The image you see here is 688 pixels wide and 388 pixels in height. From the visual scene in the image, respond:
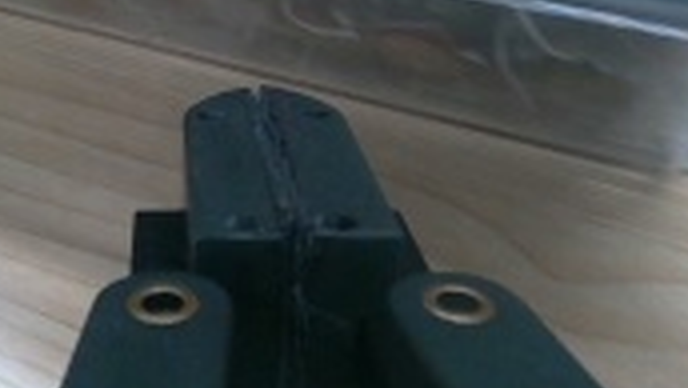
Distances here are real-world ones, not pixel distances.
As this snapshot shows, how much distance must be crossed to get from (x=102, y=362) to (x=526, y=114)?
0.14 meters

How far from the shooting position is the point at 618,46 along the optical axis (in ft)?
0.49

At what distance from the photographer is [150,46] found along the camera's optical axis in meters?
0.23

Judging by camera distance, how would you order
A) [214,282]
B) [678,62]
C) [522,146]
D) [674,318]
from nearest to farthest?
[214,282]
[678,62]
[674,318]
[522,146]

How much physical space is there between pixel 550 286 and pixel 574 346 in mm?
13

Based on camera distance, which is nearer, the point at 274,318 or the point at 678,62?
the point at 274,318

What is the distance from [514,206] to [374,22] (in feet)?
0.17

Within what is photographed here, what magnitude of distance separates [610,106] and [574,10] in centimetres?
5.9

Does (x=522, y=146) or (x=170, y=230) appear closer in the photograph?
(x=170, y=230)

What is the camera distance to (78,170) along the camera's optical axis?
202 millimetres

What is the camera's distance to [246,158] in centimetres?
9.4

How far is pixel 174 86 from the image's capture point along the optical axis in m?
0.22

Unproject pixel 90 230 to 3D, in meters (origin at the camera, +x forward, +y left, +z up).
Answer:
(0.191, 0.057, -0.008)

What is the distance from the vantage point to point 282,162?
9.4 cm

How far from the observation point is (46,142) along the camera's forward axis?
0.681ft

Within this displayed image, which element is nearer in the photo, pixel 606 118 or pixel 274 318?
pixel 274 318

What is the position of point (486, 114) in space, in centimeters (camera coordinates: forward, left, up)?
(20.2, -3.1, 1.8)

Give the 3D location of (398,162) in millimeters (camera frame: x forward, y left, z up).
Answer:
(203, -11, 8)

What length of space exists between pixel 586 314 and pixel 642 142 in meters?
0.04

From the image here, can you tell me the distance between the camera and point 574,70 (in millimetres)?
164

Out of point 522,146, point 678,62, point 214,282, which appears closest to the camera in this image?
point 214,282

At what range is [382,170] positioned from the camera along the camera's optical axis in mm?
201
